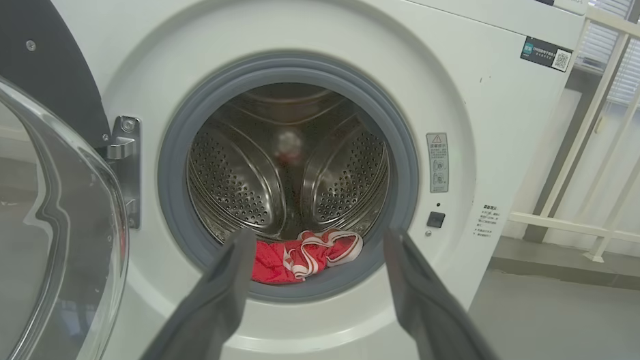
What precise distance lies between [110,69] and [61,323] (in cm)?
25.8

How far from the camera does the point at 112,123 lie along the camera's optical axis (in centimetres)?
38.7

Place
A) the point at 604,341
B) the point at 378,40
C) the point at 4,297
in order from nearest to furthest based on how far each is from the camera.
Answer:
the point at 4,297 → the point at 378,40 → the point at 604,341

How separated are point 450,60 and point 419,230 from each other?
22.7 cm

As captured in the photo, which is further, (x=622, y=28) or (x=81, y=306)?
(x=622, y=28)

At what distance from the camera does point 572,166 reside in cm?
161.8

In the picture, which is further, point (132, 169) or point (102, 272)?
point (132, 169)

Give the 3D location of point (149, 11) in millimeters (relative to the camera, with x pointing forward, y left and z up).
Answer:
(348, 175, 174)

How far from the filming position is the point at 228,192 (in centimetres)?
82.1

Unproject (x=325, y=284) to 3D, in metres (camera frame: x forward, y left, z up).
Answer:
(0.482, -0.010, -0.157)

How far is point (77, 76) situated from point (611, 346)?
5.252ft

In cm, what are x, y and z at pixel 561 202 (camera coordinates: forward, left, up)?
(167.7, -124.8, -11.5)

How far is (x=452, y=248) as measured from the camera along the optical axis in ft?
1.55

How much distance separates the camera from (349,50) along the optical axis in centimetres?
39.5

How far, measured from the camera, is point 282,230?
849mm

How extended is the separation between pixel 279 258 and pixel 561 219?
1.76 meters

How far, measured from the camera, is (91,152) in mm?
233

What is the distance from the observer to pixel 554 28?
0.40m

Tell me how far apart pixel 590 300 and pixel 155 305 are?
1727 millimetres

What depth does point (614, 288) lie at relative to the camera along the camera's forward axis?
1521mm

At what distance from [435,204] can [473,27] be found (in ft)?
0.73

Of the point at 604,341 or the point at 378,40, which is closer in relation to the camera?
the point at 378,40

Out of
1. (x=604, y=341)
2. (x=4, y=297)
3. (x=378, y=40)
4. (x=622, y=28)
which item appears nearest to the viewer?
(x=4, y=297)
